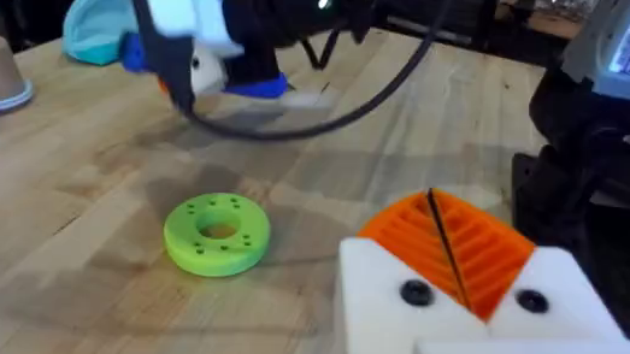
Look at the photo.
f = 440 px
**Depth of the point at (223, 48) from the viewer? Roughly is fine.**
about 0.37 m

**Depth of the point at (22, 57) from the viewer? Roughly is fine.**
about 0.63 m

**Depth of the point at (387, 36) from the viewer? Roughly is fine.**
about 0.90 m

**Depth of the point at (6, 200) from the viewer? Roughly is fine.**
about 0.40 m

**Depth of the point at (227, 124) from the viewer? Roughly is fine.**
about 0.55 m

